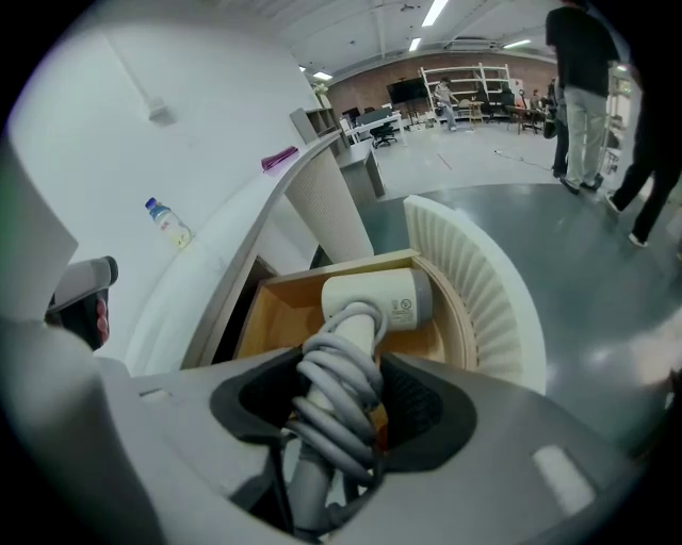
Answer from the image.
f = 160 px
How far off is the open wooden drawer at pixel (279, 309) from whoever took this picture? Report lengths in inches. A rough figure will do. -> Around 13 inches
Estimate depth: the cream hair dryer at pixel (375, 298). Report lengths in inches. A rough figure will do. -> Around 5 inches
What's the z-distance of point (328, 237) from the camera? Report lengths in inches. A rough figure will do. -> Around 31 inches
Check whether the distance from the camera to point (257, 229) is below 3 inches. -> No
